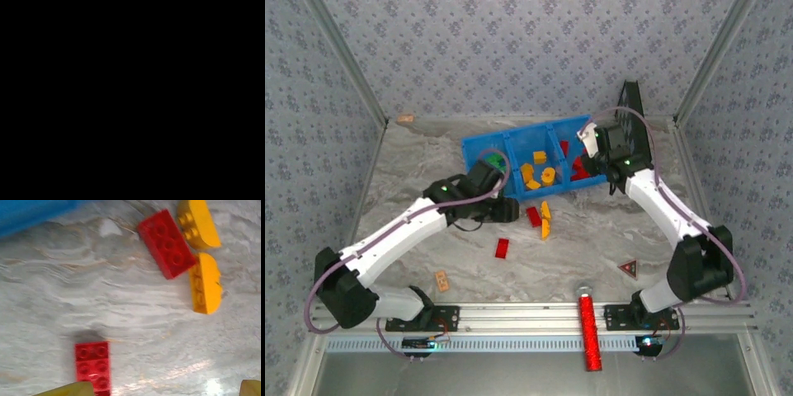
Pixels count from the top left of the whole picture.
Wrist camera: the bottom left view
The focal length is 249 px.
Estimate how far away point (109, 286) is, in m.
0.252
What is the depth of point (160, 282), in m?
0.270
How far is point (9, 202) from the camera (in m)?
0.170
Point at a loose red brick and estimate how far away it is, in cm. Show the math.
Position in the image: (93, 372)
Edges: (76, 376), (110, 374)
Span in the image = √((110 − 76)² + (376 − 374)²) = 34 px
Real span ≈ 3.2 cm
Depth = focal length × real span ÷ span in the image = 249 × 3.2 ÷ 34 = 23.4 cm
